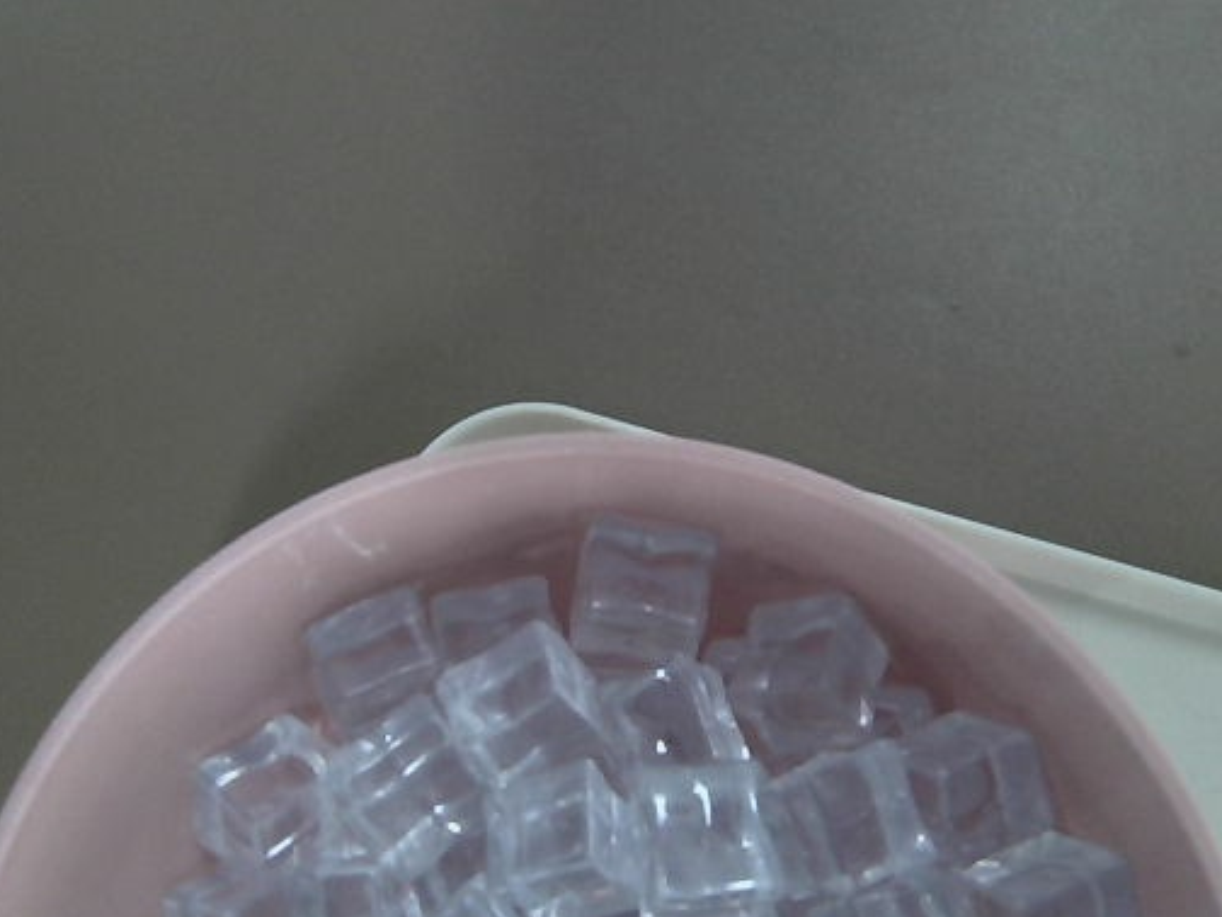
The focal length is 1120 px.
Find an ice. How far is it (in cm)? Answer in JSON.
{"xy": [978, 787], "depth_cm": 20.1}
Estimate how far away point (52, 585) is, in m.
0.287
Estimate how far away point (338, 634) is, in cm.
21.6
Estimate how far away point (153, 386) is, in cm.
29.2
